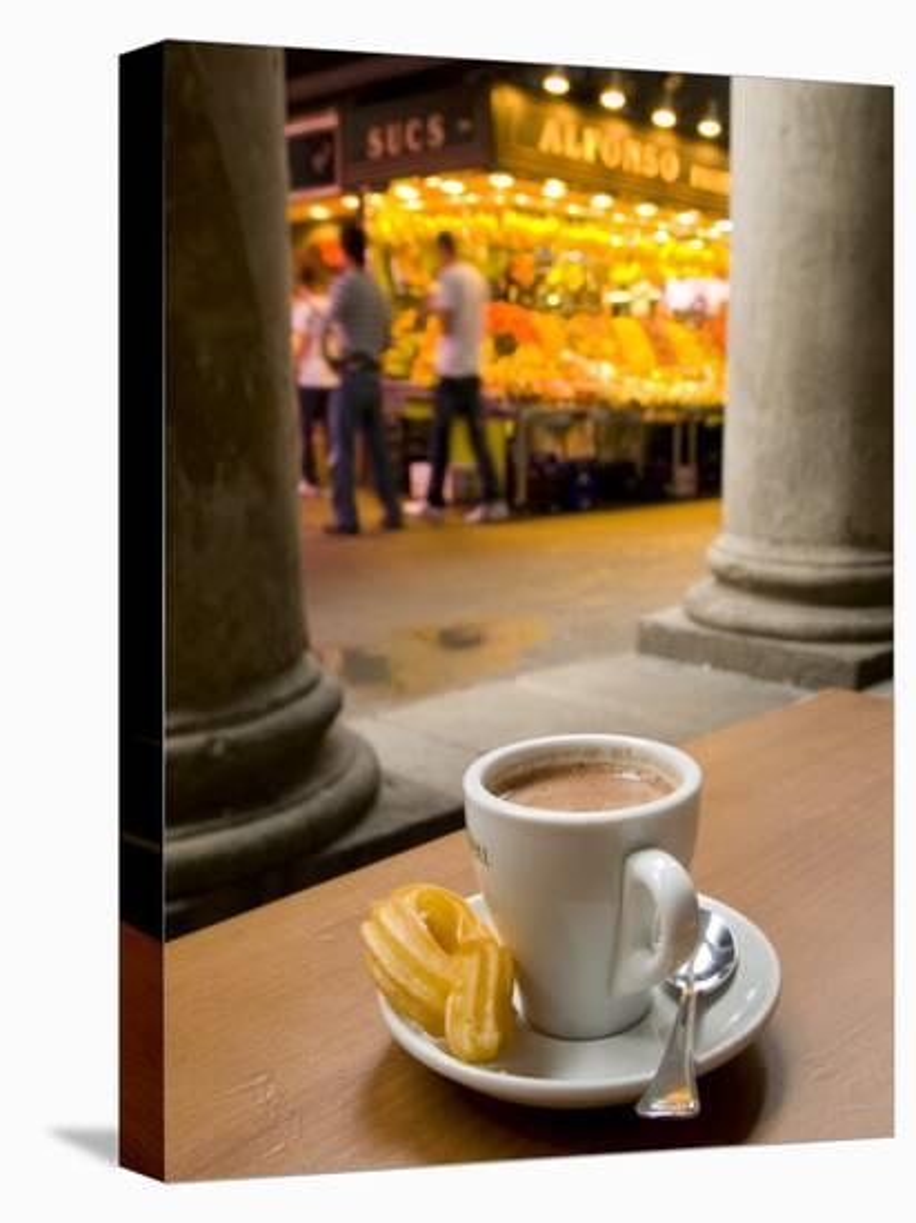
1. Hey, how wide's the white cup at column 588, row 883? Tell me briefly.
7.3 cm wide.
2. How much does the white saucer at column 619, row 1052 measure along its longest side? Tell me briefly.
Around 12.9 cm long.
3. how far is the white saucer at column 619, row 1052 from the white cup at column 588, row 883 in real life
Answer in a sentence.
That's roughly 6.8 cm.
4. How long is the white cup at column 588, row 883 physically? Answer in a sentence.
That's around 10.7 cm.
